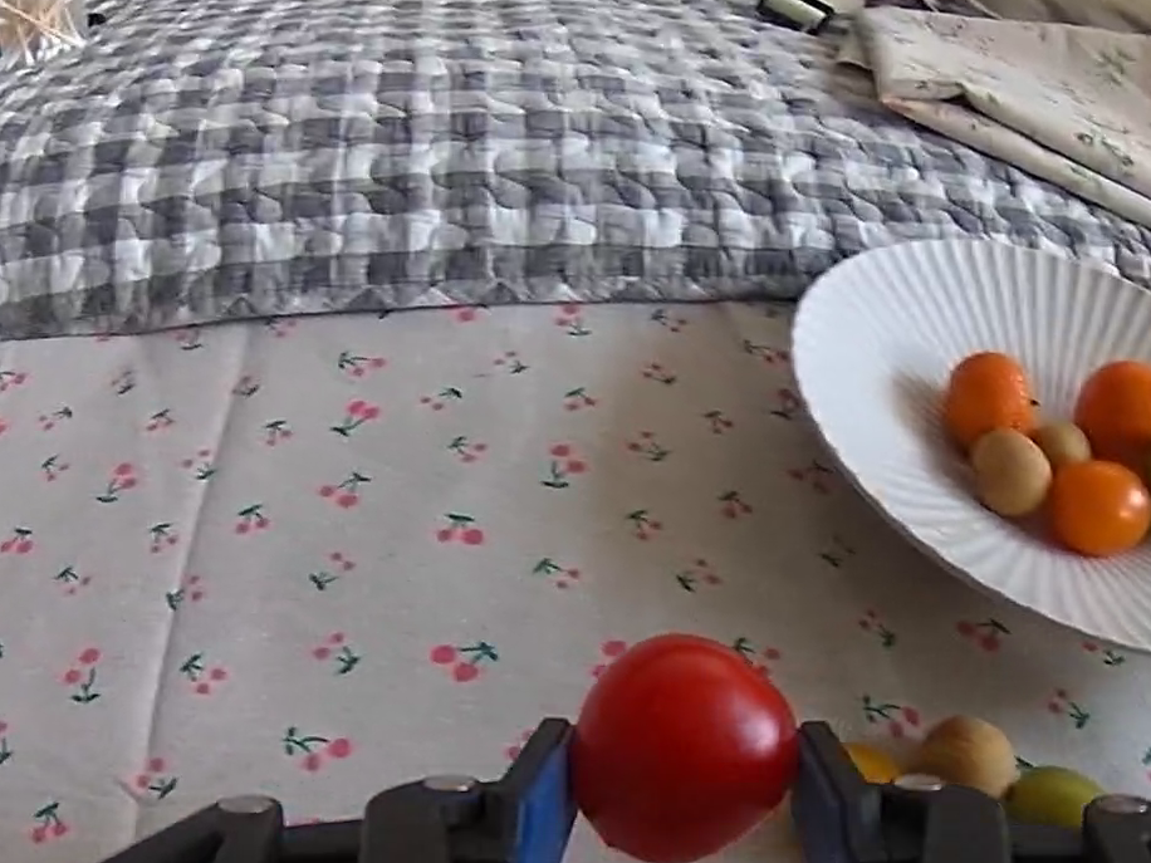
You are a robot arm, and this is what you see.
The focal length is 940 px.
- If this photo were printed across a two-page spread, which page would the white ribbed plate near x=890, y=320 be on, right or left?
- Right
- Which of the image's two halves, right or left, should you print if you want the white ribbed plate near x=890, y=320 in the print?
- Right
- Which side edge of the image is the cherry-print cloth near x=81, y=592 not close to, right or left?
- Right
